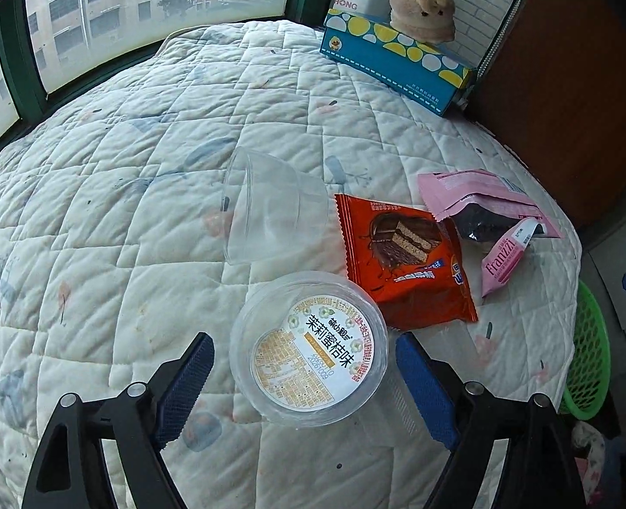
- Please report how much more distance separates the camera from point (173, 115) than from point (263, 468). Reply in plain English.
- Close to 11.4 centimeters.
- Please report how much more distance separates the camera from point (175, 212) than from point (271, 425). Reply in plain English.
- Close to 4.8 centimeters.
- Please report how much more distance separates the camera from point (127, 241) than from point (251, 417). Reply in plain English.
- Close to 3.1 centimeters.
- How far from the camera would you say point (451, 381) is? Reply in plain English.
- Close to 7.5 centimeters.
